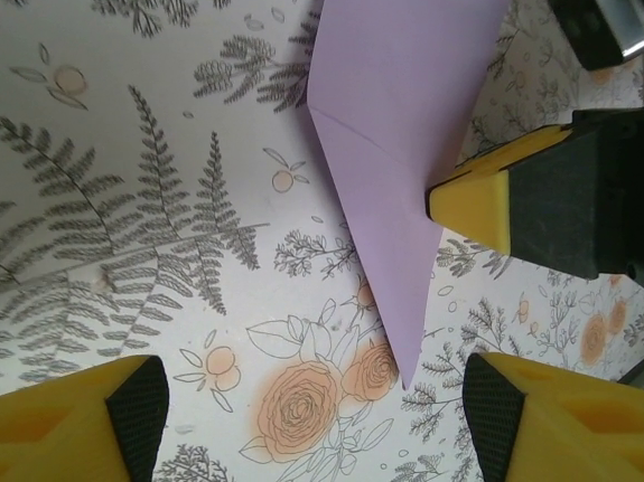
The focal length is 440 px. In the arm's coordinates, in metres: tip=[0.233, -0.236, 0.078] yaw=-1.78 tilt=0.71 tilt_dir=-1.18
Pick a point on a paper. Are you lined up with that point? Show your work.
Paper: pixel (403, 91)
Where the gripper would land if lowered vertically: (202, 306)
Gap right in the picture: about 0.091 m
Gap up in the picture: about 0.080 m
Picture right, in the arm's axes = (cos(yaw), sin(yaw)) = (cos(-1.78), sin(-1.78)) = (-0.208, -0.978)
Picture up, in the arm's axes = (-sin(yaw), cos(yaw)) = (0.978, -0.208)
Move = gap right * picture right + gap up * picture up = 0.091 * (-0.208, -0.978) + 0.080 * (0.978, -0.208) = (0.059, -0.106) m
New position = tip + move = (0.233, -0.236) + (0.059, -0.106) = (0.292, -0.342) m
Length of the move = sqrt(0.059^2 + (-0.106)^2) = 0.121 m
Lined up (within 0.02 m)? 0.121 >= 0.02, so no
